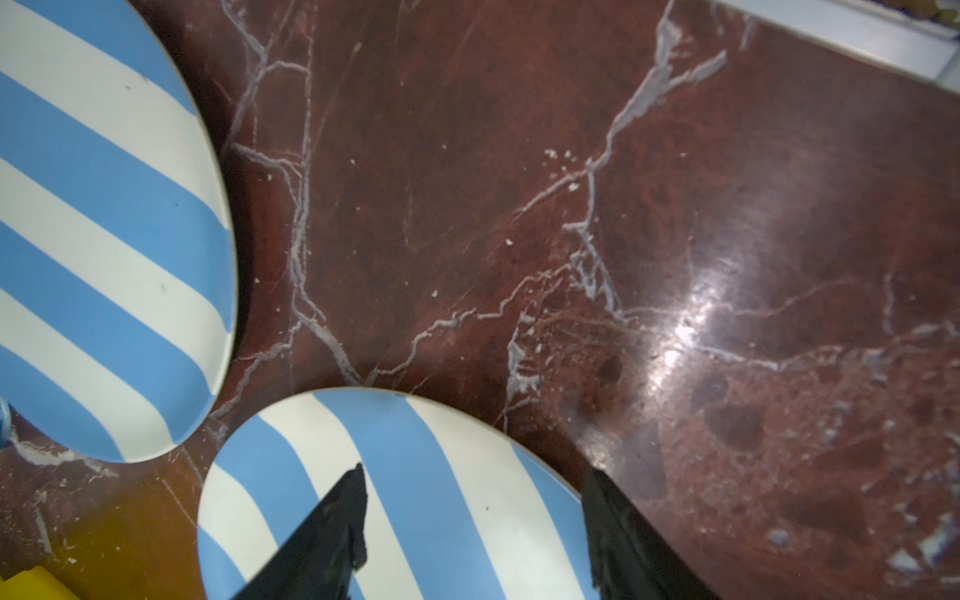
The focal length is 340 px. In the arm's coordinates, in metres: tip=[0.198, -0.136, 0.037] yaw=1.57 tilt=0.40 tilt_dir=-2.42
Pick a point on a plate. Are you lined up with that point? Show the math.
Plate: pixel (118, 265)
Where the gripper would land: (489, 429)
Offset right in the image ≈ -0.167 m
Offset up in the image ≈ 0.052 m
Image right, in the arm's axes = (cos(yaw), sin(yaw)) = (cos(1.57), sin(1.57)) = (0.001, 1.000)
Image up, in the arm's axes = (-sin(yaw), cos(yaw)) = (-1.000, 0.001)
Move = offset right × image right + offset up × image up = -0.167 × (0.001, 1.000) + 0.052 × (-1.000, 0.001) = (-0.052, -0.167) m
New position = tip + move = (0.198, -0.136) + (-0.052, -0.167) = (0.146, -0.303) m
Distance to move = √((-0.052)² + (-0.167)²) = 0.175 m
Lined up (within 0.02 m)? 0.175 ≥ 0.02, so no
